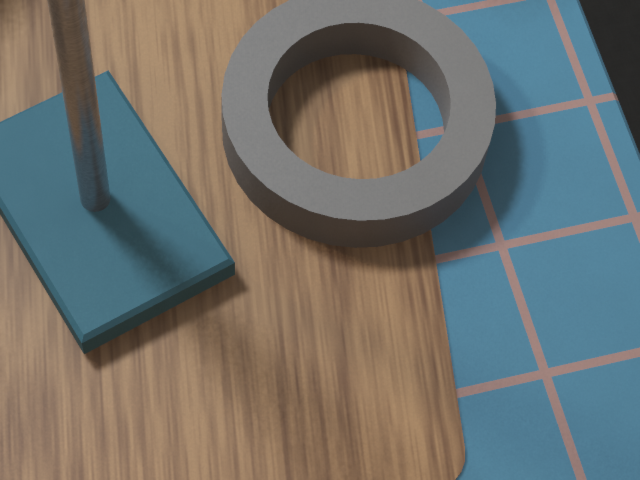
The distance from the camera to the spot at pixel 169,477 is 63.3 centimetres.
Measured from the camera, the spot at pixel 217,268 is 65.9 centimetres away.
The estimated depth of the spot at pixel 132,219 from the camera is 66.6 centimetres.
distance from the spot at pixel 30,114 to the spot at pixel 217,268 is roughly 10.5 centimetres
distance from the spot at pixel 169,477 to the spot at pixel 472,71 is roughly 21.1 centimetres
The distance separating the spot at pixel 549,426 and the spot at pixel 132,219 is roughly 18.5 centimetres.
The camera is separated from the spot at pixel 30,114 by 68.5 centimetres.
